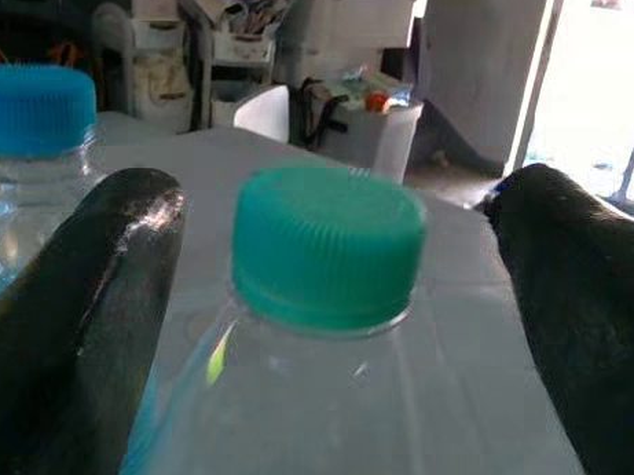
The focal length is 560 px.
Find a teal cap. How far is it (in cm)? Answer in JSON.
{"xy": [329, 243], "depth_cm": 7.9}
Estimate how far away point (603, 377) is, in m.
0.067
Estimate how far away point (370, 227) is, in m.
0.081
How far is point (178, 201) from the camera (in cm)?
9.4
